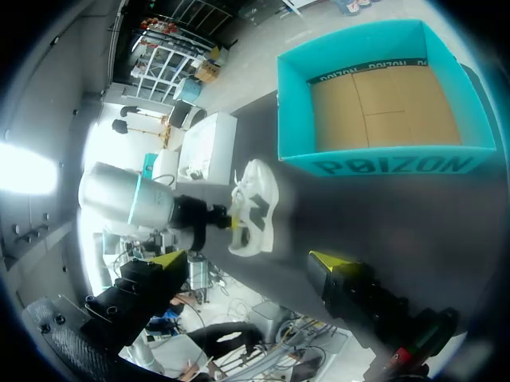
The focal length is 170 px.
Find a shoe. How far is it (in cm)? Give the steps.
Location: (256, 196)
Edges: (247, 256), (259, 160)
Apparent span = √((259 − 247)² + (256 − 160)²) = 97 px
True span ≈ 27.5 cm
Depth = focal length × true span ÷ apparent span = 170 × 27.5 ÷ 97 = 48.2 cm
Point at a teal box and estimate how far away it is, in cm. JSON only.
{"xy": [319, 63], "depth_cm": 30.7}
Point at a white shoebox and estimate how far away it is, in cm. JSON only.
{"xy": [213, 167], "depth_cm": 61.2}
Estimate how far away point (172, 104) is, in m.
4.123
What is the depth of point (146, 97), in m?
3.570
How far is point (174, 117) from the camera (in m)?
1.550
